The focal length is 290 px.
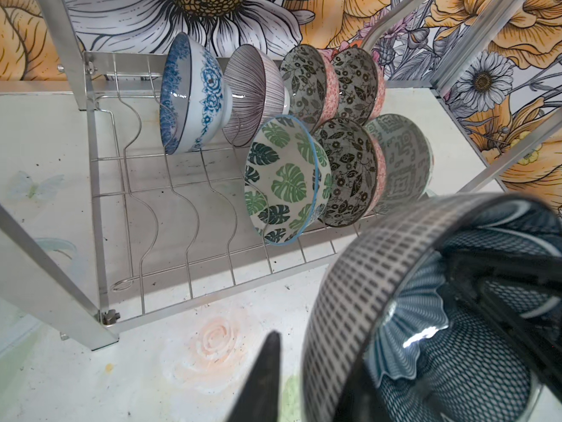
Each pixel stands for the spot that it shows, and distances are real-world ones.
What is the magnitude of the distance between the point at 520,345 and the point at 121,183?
37.3 cm

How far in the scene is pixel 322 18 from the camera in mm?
441

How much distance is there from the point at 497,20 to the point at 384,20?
368 mm

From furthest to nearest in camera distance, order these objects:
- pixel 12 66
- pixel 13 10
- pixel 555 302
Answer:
pixel 12 66, pixel 13 10, pixel 555 302

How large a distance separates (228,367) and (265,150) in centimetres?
20.9

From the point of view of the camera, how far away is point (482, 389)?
124 mm

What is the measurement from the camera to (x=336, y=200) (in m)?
0.365

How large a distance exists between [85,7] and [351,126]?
33.7cm

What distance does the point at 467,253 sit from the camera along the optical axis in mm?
117

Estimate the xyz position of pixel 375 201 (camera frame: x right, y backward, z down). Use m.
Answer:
(0.099, -0.290, -0.010)

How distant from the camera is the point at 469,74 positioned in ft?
2.017

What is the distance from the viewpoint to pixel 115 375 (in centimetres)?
27.2

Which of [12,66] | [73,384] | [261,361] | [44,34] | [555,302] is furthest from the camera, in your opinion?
[12,66]

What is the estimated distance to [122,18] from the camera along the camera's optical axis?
364 millimetres

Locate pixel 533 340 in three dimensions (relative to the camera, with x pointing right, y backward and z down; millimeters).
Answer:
(99, -106, 47)

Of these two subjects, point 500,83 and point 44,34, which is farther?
point 500,83

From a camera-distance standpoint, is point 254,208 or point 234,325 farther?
point 254,208

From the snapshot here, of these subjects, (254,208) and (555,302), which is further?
(254,208)

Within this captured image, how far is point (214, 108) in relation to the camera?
286 mm

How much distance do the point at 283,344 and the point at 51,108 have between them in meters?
0.378

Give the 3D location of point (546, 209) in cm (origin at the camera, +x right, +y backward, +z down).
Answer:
(8.6, -8.4, 0.0)

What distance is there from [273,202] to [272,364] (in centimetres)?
26.6

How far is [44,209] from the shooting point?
1.045ft
